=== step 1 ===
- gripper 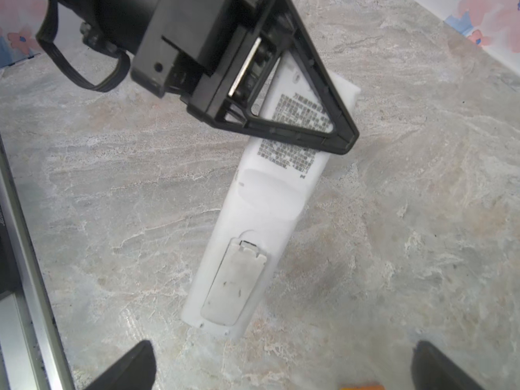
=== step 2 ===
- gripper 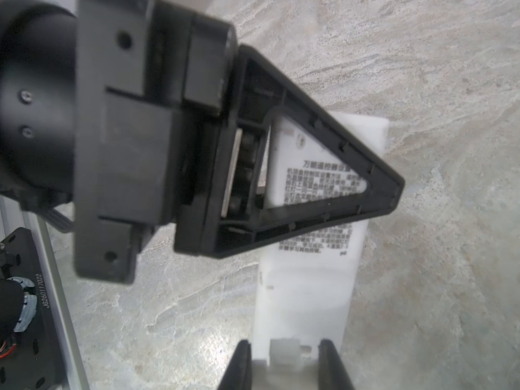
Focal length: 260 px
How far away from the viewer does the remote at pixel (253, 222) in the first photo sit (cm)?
16.4

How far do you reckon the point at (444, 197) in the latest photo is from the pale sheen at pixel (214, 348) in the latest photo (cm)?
23.9

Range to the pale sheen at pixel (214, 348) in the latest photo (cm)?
23.2

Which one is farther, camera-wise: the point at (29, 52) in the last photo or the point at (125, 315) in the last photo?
point at (125, 315) in the last photo

